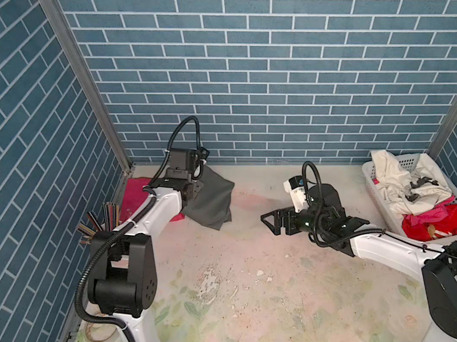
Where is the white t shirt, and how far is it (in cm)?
(417, 190), 102.0 cm
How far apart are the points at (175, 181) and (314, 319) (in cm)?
52.4
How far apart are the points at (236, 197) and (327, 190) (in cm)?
49.2
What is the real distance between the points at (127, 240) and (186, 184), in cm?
22.4
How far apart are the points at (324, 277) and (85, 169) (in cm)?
81.3
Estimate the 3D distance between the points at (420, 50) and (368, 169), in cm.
39.1
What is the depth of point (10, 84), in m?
0.695
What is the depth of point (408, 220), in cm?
102.4
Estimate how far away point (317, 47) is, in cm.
91.6
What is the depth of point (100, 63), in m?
0.949
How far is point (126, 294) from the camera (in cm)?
50.6
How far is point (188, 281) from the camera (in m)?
0.926
